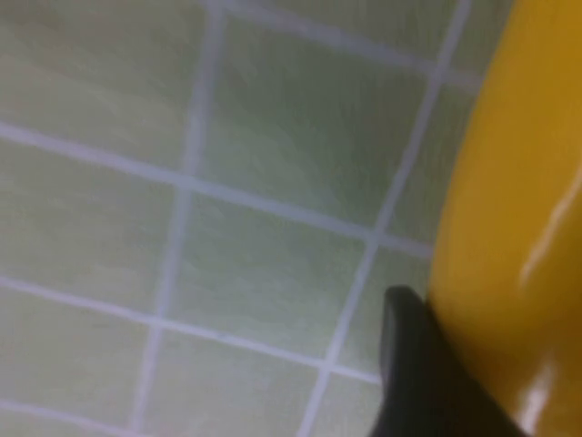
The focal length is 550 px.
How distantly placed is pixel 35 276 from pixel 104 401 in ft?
0.152

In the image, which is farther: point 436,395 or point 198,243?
point 198,243

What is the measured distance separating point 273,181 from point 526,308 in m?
0.075

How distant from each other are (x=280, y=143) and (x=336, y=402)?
0.276ft

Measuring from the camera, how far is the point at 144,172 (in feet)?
0.476

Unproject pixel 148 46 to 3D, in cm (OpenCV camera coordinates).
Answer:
(-3.3, -4.4, 13.2)

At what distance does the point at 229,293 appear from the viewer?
0.524 ft

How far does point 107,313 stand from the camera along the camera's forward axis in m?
0.165

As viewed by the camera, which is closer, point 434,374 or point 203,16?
point 434,374

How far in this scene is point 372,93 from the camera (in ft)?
0.437

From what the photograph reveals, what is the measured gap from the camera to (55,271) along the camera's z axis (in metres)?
0.159

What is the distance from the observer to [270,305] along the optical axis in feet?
0.526

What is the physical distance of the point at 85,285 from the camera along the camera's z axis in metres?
0.161

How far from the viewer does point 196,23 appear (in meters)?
0.129

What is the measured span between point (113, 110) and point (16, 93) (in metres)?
0.024

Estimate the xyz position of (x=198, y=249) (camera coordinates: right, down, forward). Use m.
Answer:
(-0.025, 0.005, 0.154)

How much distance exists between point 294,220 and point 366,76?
42mm

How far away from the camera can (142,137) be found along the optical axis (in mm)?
141

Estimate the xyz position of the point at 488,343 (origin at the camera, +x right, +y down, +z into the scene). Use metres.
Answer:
(0.032, 0.018, 0.090)

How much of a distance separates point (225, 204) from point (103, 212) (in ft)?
0.110

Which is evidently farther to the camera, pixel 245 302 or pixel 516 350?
pixel 245 302
